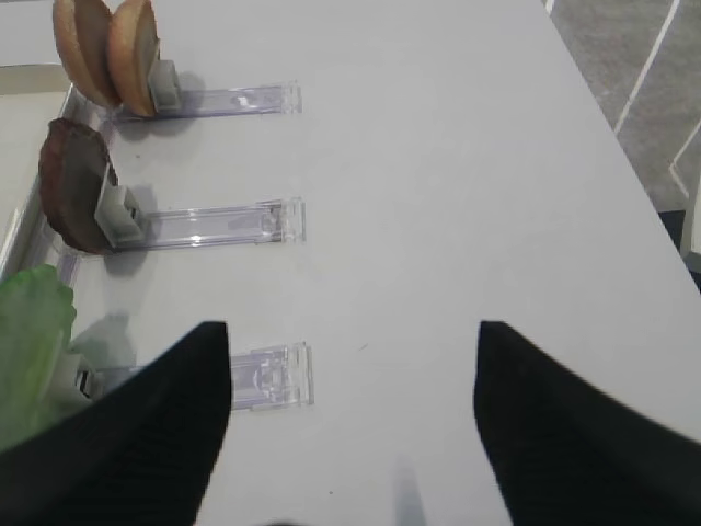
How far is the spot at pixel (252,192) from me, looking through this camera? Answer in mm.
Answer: 405
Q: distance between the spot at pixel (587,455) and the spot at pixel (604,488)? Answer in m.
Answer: 0.005
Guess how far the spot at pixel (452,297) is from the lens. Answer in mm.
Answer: 351
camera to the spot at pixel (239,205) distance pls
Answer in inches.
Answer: 15.6
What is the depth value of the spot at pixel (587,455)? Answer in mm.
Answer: 72
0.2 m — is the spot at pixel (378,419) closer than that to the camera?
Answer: no
